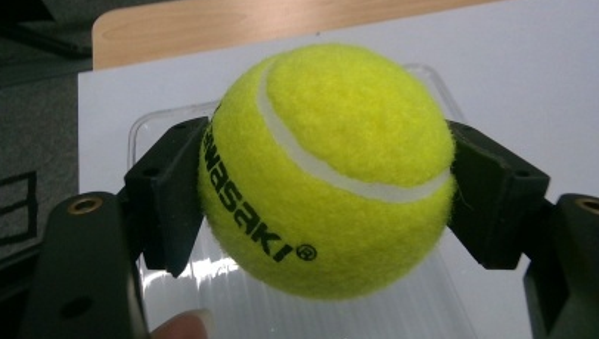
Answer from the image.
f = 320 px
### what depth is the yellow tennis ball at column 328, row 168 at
2.8 inches

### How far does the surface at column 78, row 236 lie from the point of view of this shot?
2.5 inches

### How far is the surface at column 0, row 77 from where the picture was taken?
41.9 inches

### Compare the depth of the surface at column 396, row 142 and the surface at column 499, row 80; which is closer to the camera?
the surface at column 396, row 142

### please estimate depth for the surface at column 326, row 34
11.2 inches

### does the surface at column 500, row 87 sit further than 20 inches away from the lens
no

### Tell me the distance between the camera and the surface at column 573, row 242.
2.5 inches

